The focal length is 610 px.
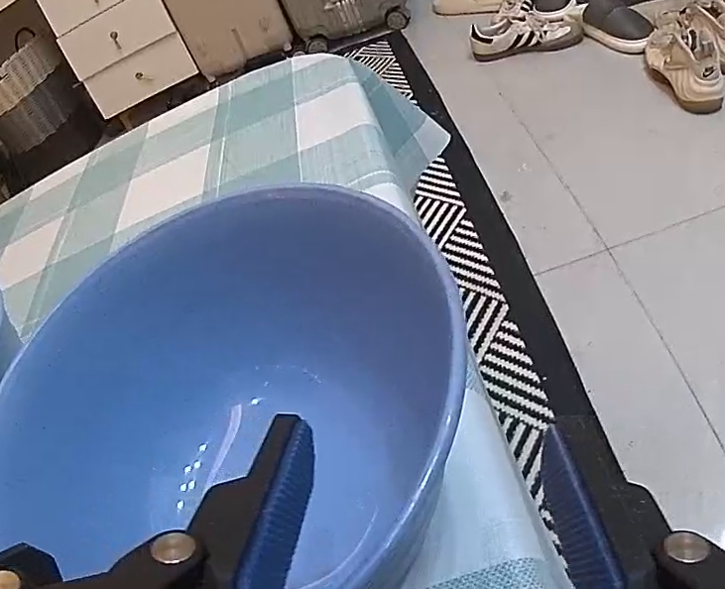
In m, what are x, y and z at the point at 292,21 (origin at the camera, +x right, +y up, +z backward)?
(-0.263, 0.952, -1.970)

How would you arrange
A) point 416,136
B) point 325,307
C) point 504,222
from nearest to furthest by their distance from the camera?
1. point 325,307
2. point 416,136
3. point 504,222

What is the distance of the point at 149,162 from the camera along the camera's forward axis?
1.878 ft

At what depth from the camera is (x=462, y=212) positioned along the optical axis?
116.1cm

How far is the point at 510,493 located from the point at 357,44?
1.986 meters

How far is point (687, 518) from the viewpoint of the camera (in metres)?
0.652

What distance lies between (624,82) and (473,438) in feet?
4.443

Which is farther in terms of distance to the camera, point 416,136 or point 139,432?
point 416,136

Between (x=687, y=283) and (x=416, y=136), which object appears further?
(x=687, y=283)

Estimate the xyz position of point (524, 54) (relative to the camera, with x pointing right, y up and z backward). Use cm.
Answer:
(44.6, 68.0, -157.4)

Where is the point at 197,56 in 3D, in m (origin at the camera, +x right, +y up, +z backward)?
(-0.600, 0.839, -1.991)

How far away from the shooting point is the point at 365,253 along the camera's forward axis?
229 mm

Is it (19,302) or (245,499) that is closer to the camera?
(245,499)

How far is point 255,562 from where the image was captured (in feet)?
0.271

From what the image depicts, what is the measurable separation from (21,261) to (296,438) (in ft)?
1.784

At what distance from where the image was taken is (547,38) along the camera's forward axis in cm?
153.0

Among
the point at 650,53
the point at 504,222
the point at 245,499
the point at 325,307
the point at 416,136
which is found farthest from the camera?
the point at 650,53

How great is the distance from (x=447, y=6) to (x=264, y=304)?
1.942 meters

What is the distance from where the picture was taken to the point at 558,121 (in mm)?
1302

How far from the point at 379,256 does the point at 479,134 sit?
1231mm

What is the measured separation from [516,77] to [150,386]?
1463 mm

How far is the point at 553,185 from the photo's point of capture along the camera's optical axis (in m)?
1.164

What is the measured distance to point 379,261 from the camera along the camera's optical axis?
223 millimetres
